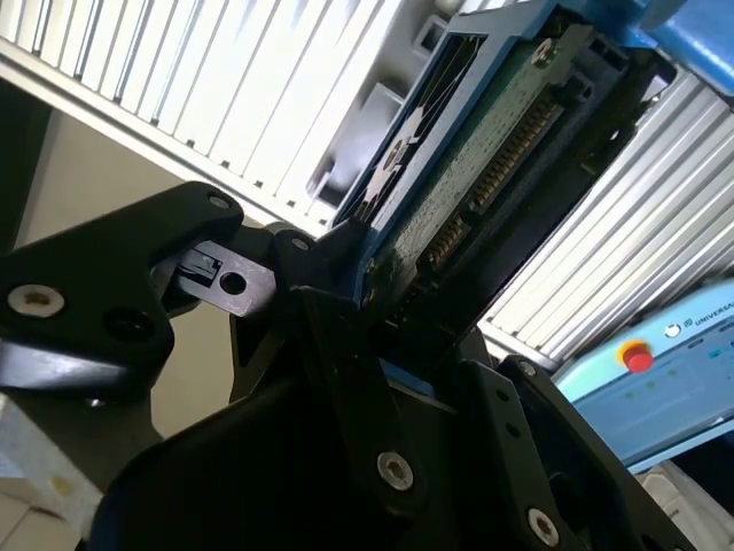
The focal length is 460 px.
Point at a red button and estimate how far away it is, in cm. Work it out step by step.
Location: (638, 358)
Opposite edges: (628, 348), (648, 369)
Apparent size = sqrt((648 - 628)^2 + (369 - 348)^2) = 29 px
Real size ≈ 3.2 cm
Distance from the camera = focal length * real size / apparent size = 460 * 3.2 / 29 = 50.8 cm
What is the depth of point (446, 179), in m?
0.116
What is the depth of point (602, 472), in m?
0.093
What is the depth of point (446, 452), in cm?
8.8
